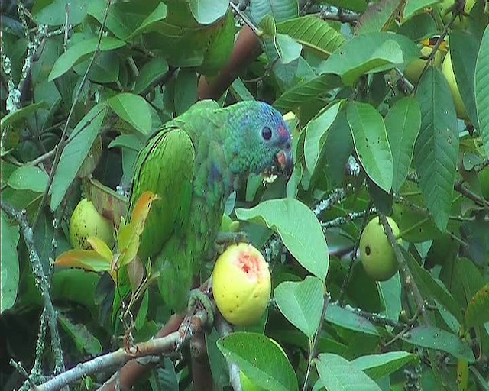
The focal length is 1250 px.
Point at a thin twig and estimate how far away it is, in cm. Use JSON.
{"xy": [404, 269], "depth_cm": 106.3}
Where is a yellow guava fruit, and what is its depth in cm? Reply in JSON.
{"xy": [241, 284], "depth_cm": 92.5}
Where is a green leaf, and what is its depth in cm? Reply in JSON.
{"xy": [437, 145], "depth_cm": 99.8}
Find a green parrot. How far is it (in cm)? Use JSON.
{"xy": [201, 182], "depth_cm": 113.6}
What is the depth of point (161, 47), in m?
1.090
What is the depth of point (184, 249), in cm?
113.4
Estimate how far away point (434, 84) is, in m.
1.005
